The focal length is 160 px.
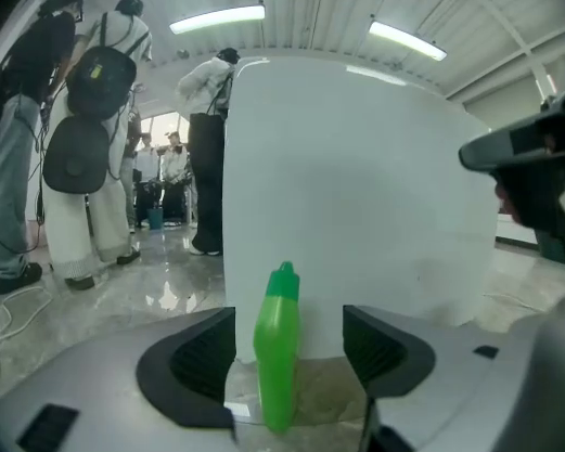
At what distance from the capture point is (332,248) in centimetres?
24.9

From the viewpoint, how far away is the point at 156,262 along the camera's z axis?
32.54 inches

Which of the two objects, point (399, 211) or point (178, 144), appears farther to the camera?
point (178, 144)

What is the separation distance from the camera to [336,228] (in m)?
0.247

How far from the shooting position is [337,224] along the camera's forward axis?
9.72 inches

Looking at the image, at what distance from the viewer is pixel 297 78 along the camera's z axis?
8.64 inches

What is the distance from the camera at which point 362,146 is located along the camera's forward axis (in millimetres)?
235

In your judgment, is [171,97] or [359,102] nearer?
[359,102]

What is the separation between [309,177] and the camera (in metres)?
0.239

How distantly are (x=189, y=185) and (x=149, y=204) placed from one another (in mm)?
808

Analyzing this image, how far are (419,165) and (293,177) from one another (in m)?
0.239

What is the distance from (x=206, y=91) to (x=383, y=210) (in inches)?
48.11

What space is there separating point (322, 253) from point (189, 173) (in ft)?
9.575

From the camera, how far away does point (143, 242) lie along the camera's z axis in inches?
51.88

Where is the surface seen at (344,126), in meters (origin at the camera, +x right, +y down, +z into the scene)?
(0.098, -0.163, 0.231)

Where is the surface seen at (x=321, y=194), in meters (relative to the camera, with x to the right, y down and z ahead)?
(0.059, -0.048, 0.243)

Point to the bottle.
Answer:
(275, 344)
